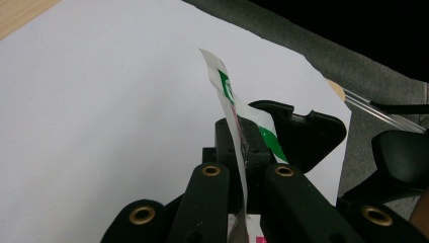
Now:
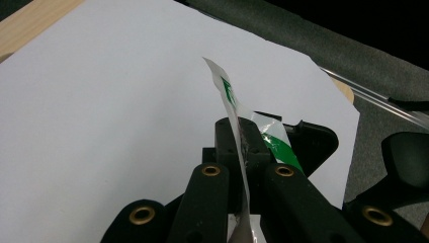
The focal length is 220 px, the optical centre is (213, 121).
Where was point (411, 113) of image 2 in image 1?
[391, 116]
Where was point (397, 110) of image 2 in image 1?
[378, 113]
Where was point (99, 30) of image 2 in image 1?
[92, 21]
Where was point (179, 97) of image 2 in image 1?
[176, 92]
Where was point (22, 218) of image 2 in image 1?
[8, 215]
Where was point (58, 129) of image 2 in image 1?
[48, 121]
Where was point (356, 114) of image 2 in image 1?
[348, 113]
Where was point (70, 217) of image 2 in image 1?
[61, 213]
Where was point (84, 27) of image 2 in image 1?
[76, 17]
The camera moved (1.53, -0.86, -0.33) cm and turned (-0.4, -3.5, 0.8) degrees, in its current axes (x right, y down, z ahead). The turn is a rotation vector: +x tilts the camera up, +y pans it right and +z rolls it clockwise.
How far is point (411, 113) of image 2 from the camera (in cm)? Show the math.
In image 1: (391, 116)
Lens distortion: small
Without the rotation = (391, 116) rotated by (0.4, 3.5, -0.8) degrees = (414, 111)
Disparity in x = 414 - 411 = 3 px, too small to triangulate
Depth ≈ 121.0 cm
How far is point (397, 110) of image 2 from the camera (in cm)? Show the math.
In image 1: (378, 113)
Lens distortion: small
Without the rotation = (378, 113) rotated by (0.4, 3.5, -0.8) degrees = (400, 109)
Disparity in x = 400 - 397 = 3 px, too small to triangulate
Depth ≈ 120.0 cm
